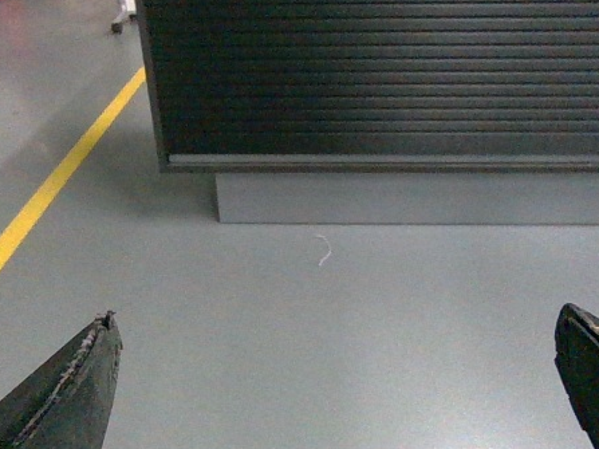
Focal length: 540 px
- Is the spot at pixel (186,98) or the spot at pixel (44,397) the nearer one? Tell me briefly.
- That's the spot at pixel (44,397).
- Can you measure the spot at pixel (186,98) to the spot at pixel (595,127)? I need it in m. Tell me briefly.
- About 0.733 metres.
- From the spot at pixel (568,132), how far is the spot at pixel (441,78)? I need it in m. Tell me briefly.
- Estimated: 0.265 metres.
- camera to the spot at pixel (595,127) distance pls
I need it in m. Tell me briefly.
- Approximately 0.969 metres.
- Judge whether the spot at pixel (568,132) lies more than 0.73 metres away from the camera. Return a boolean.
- true
